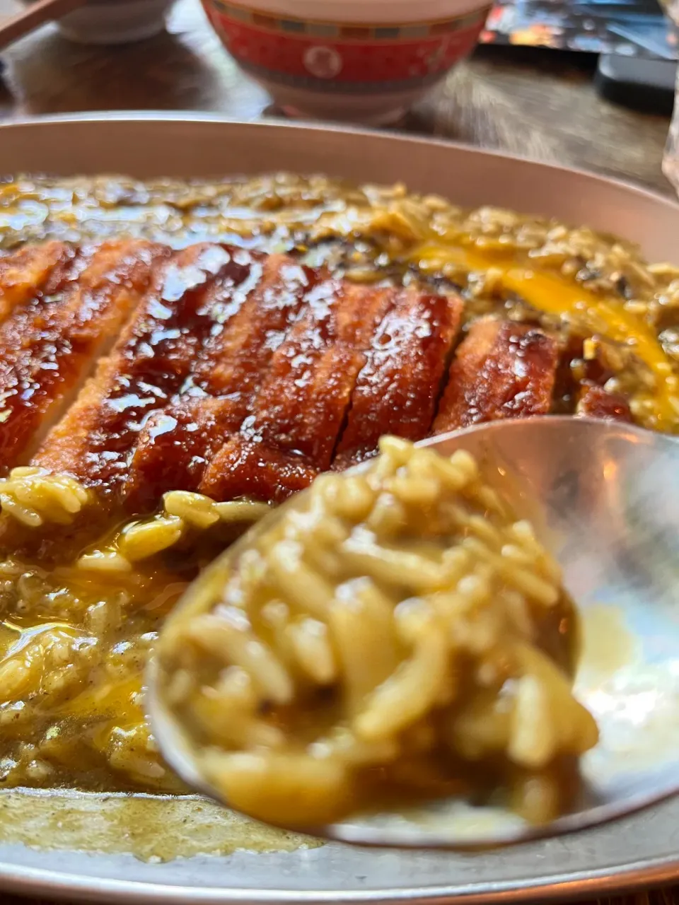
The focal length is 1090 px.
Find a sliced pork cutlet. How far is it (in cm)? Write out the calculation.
Position in the image: (218, 384)
Opposite edges: (135, 510), (298, 265)
Span in pixels = √((298 - 135)² + (510 - 265)²) = 294 px
Actual span ≈ 7.3 cm
Depth = focal length · actual span / span in pixels = 1090 · 7.3 / 294 = 27.1 cm
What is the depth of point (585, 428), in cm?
25.2
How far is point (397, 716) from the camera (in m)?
0.199
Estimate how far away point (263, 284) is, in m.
0.294
